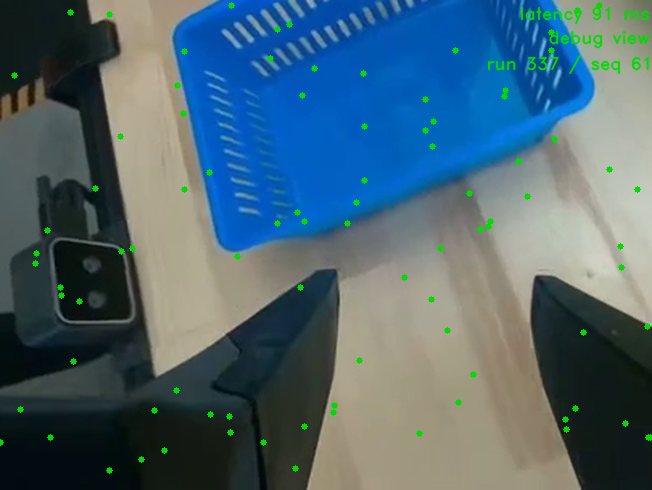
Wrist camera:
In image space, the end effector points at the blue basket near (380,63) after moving up.
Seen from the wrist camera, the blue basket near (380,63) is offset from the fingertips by 1.5 cm left.
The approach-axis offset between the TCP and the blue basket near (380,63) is 17.6 cm.
